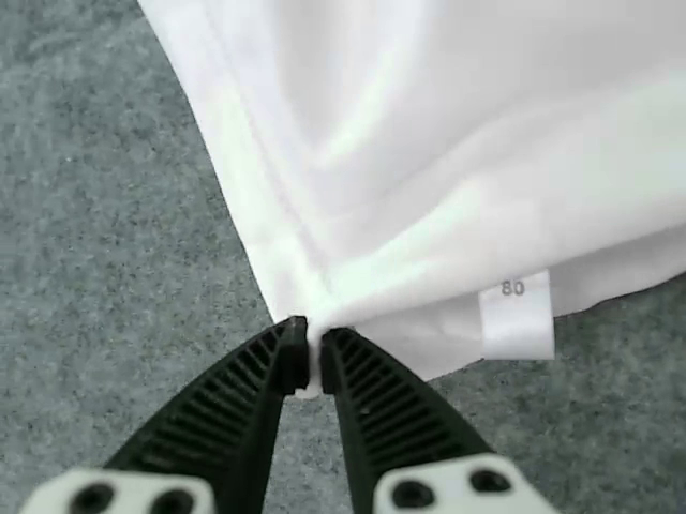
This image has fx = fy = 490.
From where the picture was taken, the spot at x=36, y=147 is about 169 millimetres away.
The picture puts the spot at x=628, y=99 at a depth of 106 millimetres.
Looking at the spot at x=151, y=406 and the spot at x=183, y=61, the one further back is the spot at x=151, y=406.
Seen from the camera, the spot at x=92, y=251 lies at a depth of 171 millimetres.
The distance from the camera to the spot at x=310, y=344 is 125 millimetres.
